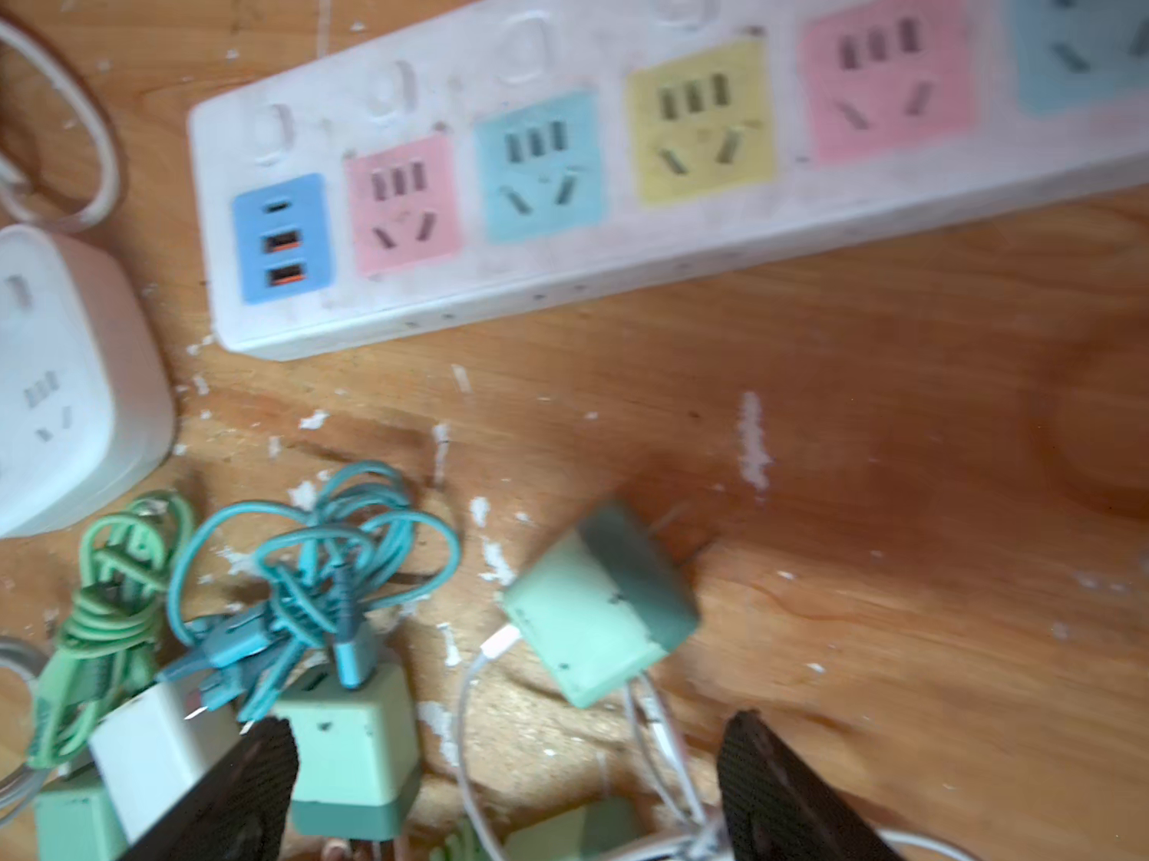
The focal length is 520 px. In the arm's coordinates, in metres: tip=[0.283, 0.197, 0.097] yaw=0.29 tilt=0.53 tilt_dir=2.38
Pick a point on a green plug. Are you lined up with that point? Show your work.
Green plug: at (599, 607)
Where the gripper would land: (557, 628)
Offset right in the image ≈ 0.011 m
Offset up in the image ≈ 0.007 m
Image right, in the arm's axes = (cos(yaw), sin(yaw)) = (cos(0.29), sin(0.29)) = (0.958, 0.286)
Image up, in the arm's axes = (-sin(yaw), cos(yaw)) = (-0.286, 0.958)
Move = offset right × image right + offset up × image up = 0.011 × (0.958, 0.286) + 0.007 × (-0.286, 0.958) = (0.009, 0.010) m
Target = tip + move = (0.283, 0.197) + (0.009, 0.010) = (0.292, 0.207) m
Distance to move = √(0.009² + 0.010²) = 0.013 m
Lined up (within 0.02 m)? 0.013 < 0.02, so yes
